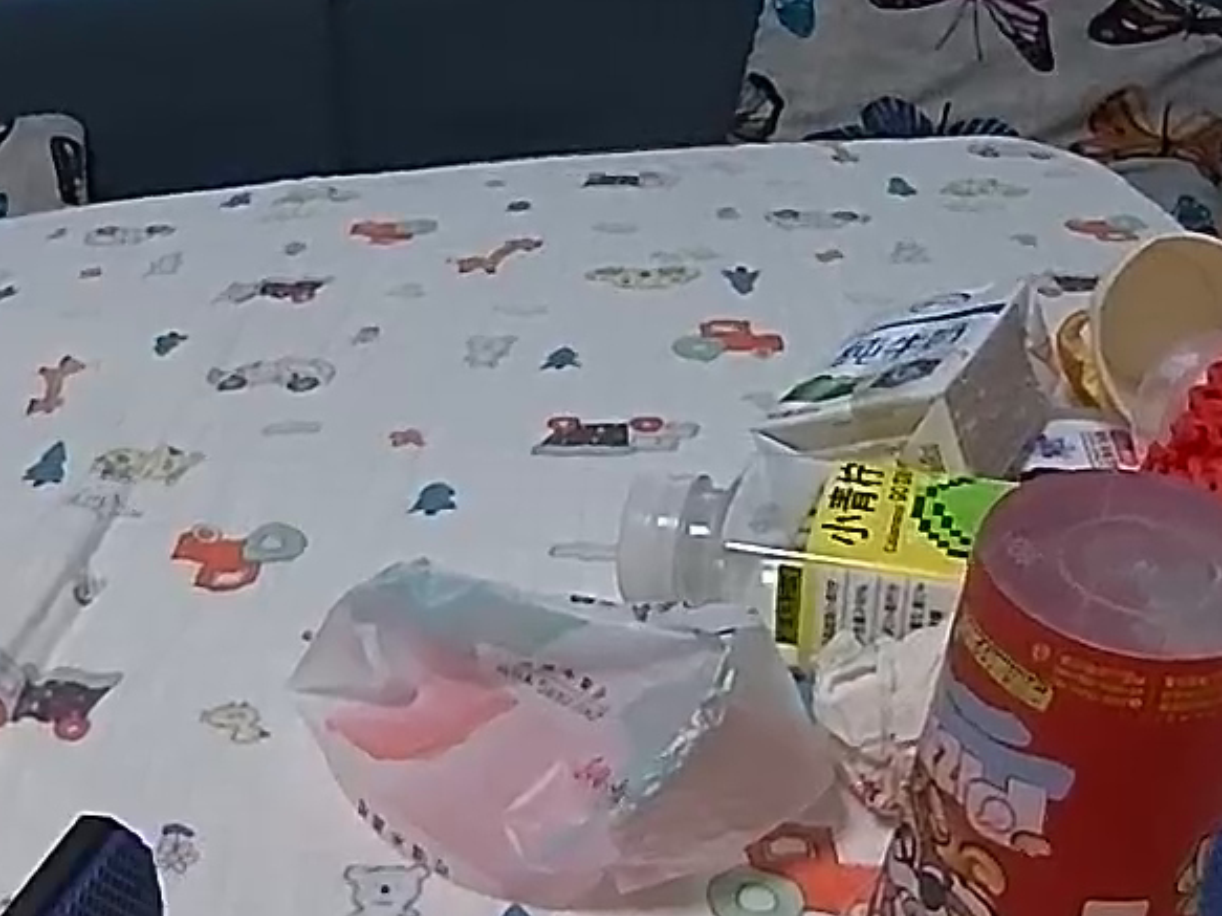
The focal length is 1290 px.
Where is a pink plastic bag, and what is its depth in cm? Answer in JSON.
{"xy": [562, 755], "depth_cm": 28.1}
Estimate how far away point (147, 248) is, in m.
0.646
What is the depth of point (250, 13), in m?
1.357
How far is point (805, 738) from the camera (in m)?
0.275
